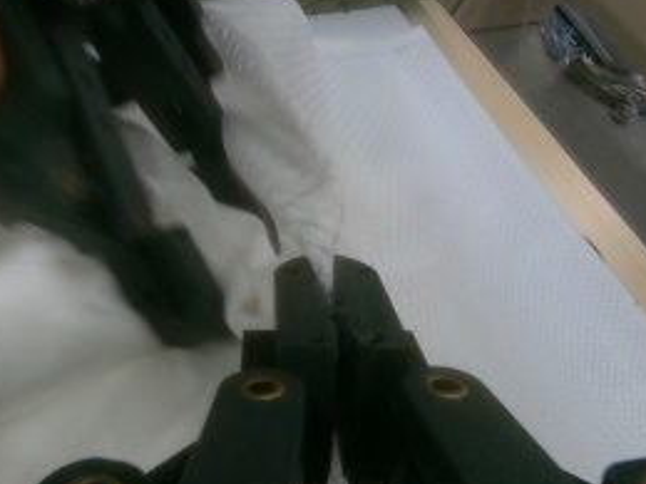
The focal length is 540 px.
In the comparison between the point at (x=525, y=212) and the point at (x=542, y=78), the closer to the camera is the point at (x=525, y=212).
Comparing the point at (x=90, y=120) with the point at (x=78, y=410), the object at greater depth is the point at (x=78, y=410).
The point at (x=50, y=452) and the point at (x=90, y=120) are 15 centimetres apart.
